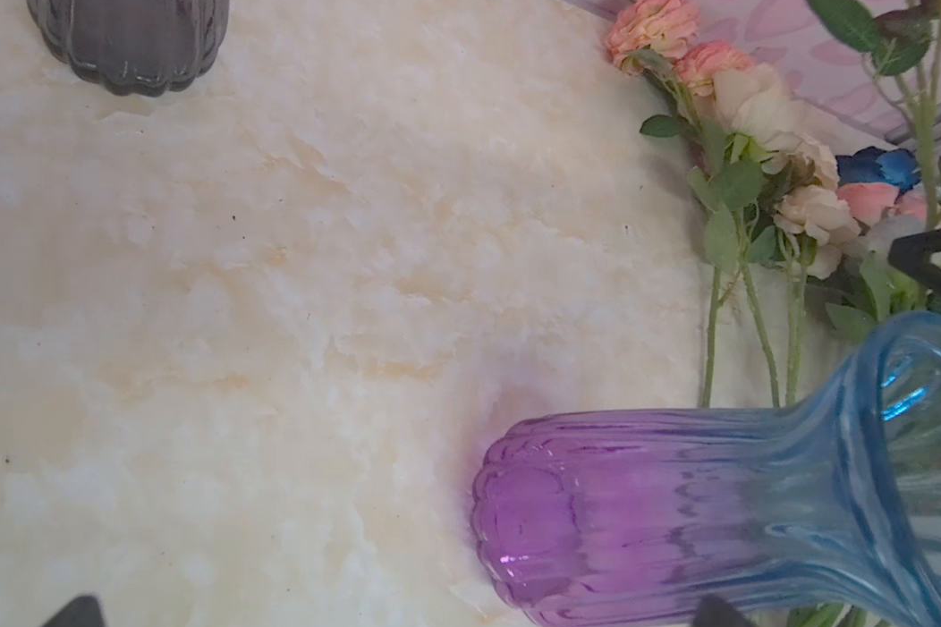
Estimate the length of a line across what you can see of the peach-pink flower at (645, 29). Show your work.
Physical span: about 6.5 cm
Edge pixels: (619, 12), (682, 53)
Span in pixels = sqrt((682 - 619)^2 + (53 - 12)^2) = 75 px
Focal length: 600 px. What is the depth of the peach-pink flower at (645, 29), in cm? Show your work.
Distance = focal length * physical span / span in pixels = 600 * 6.5 / 75 = 52.0 cm
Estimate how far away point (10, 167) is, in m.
0.31
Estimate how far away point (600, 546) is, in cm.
26.4
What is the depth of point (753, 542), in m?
0.21
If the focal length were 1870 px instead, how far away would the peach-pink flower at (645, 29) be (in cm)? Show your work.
Distance = focal length * physical span / span in pixels = 1870 * 6.5 / 75 = 162.1 cm
